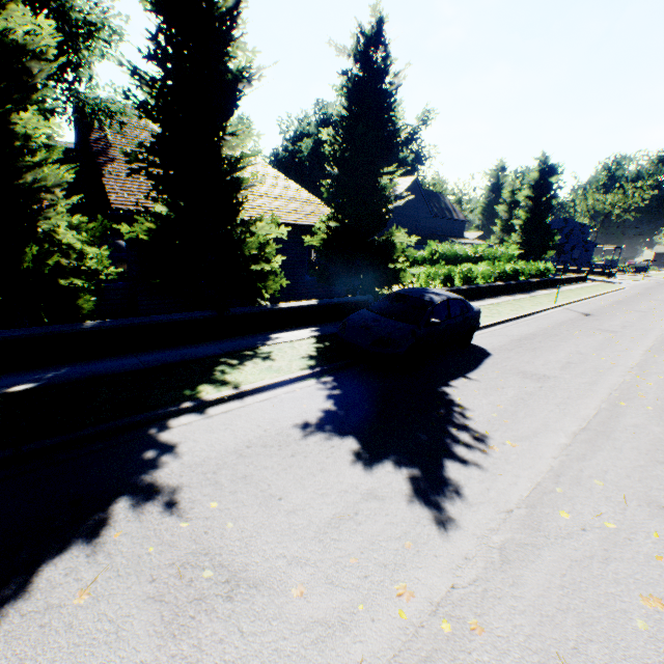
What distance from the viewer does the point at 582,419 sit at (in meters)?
6.04

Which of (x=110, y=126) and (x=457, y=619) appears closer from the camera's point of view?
(x=457, y=619)

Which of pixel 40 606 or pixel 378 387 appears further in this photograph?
pixel 378 387

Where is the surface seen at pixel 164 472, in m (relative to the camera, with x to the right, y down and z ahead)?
(-2.10, 1.76, 4.15)

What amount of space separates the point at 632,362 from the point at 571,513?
807 centimetres

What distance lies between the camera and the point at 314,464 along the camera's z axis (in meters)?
4.45

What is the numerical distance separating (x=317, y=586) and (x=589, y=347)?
11.7m

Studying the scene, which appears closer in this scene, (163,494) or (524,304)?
(163,494)

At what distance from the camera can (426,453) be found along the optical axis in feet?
15.7

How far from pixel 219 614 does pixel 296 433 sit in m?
2.62

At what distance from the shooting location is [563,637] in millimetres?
2605

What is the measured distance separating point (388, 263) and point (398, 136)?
4.71 m

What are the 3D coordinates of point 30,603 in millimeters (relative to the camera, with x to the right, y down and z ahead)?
(-2395, 2156, 2639)

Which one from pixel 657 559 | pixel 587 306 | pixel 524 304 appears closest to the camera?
pixel 657 559

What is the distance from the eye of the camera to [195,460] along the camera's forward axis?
4410mm

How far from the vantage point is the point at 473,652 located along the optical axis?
8.14 ft

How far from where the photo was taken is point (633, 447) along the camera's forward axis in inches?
206

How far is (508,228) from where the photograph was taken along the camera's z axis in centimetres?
6512

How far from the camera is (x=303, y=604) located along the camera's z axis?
2738 mm

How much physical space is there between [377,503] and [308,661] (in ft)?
5.44

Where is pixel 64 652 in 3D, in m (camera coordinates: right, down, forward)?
(-1.89, 2.26, 2.35)

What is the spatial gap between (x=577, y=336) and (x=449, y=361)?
6.69 meters

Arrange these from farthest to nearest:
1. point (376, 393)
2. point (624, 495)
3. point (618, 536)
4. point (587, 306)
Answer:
point (587, 306)
point (376, 393)
point (624, 495)
point (618, 536)
